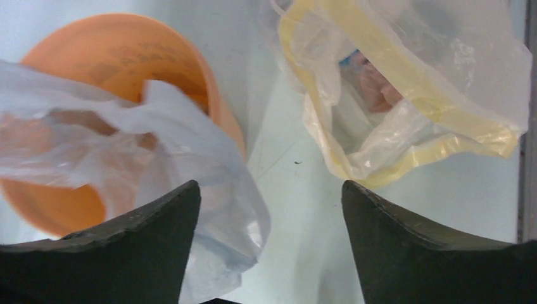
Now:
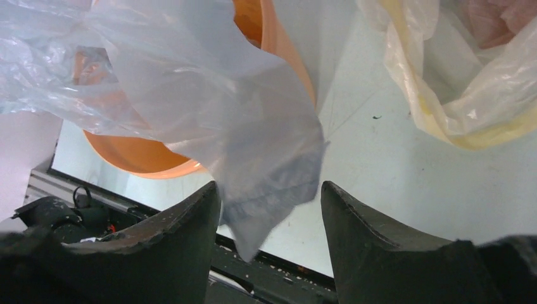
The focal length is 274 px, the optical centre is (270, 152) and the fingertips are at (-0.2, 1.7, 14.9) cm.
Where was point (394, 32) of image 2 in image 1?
[310, 100]
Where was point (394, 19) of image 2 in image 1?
[309, 91]
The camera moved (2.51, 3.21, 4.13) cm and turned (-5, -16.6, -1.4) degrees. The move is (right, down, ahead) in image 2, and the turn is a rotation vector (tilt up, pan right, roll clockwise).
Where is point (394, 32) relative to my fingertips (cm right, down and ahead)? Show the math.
In image 1: (310, 100)
Lens distortion: small
Corrected for the turn = (310, 100) rotated by (5, 16.6, 1.4) degrees = (401, 71)
Parallax in y = 71 - 32 = 39 px
Pixels from centre = 71 - 152 = -81 px
Depth = (focal length · move down - pixels from centre · move ahead) / parallax = (274 · 3.21 - (-81) · 4.13) / 39 = (879.54 - (-334.53)) / 39 = 1214.07 / 39 = 31.1 cm
Right of the camera ≈ 14.2 cm
Down from the camera ≈ -13.7 cm
Offset = (right, down, depth) - fingertips = (14.2, -13.7, 31.1) - (-0.2, 1.7, 14.9) = (14.4, -15.4, 16.2) cm
If I closed now, would that point be between the fingertips? no
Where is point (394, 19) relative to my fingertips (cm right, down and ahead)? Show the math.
In image 1: (309, 91)
Lens distortion: small
Corrected for the turn = (309, 91) rotated by (5, 16.6, 1.4) degrees = (400, 60)
Parallax in y = 60 - 19 = 41 px
Pixels from centre = 60 - 152 = -92 px
Depth = (focal length · move down - pixels from centre · move ahead) / parallax = (274 · 3.21 - (-92) · 4.13) / 41 = (879.54 - (-379.96)) / 41 = 1259.5 / 41 = 30.7 cm
Right of the camera ≈ 14.0 cm
Down from the camera ≈ -15.1 cm
Offset = (right, down, depth) - fingertips = (14.0, -15.1, 30.7) - (-0.2, 1.7, 14.9) = (14.2, -16.8, 15.8) cm
If I closed now, would that point be between the fingertips? no
